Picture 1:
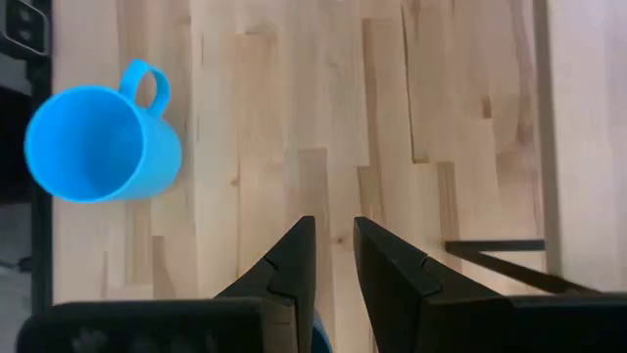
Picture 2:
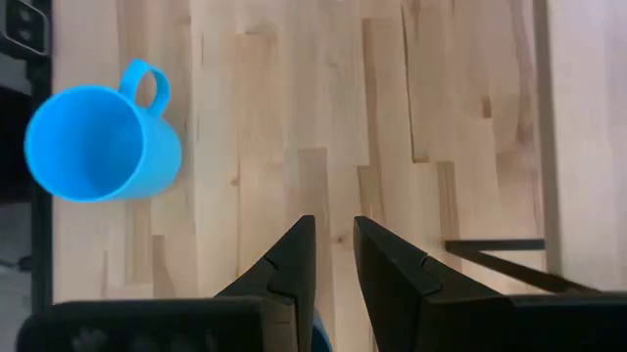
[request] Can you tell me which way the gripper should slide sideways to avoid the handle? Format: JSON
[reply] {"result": "right"}
